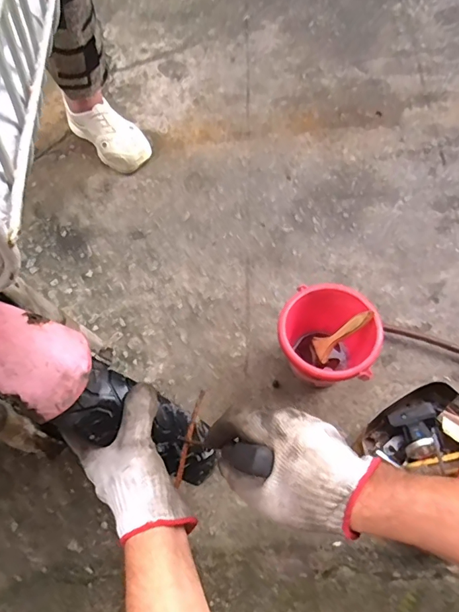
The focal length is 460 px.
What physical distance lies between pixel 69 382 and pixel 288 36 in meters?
1.231

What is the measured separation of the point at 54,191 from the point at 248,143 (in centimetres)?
45.4

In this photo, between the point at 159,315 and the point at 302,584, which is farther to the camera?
the point at 159,315

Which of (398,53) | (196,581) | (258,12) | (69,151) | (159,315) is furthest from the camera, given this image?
(258,12)

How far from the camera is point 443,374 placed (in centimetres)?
78.2

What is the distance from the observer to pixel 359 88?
1.147 metres

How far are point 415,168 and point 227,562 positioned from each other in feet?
2.855

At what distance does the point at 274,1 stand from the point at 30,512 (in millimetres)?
1471

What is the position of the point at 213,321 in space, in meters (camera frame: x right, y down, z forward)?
(-0.030, 0.029, 0.840)

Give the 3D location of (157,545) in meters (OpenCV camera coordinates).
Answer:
(-0.058, 0.191, 0.359)

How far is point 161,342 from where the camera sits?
828 mm

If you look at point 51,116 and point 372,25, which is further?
point 372,25

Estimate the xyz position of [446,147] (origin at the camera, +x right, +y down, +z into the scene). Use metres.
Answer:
(0.495, -0.361, 1.046)

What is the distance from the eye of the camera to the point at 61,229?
0.979 meters

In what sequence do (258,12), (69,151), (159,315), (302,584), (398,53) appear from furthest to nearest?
(258,12) > (398,53) > (69,151) > (159,315) > (302,584)

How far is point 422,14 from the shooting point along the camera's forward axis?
4.281 ft

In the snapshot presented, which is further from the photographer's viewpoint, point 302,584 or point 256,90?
point 256,90

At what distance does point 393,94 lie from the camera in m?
1.134

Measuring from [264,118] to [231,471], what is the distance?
0.949 m

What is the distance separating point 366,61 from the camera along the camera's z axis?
1205 millimetres

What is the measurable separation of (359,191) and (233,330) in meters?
0.425

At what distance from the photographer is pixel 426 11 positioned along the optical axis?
1309mm

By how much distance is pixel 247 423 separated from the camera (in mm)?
365
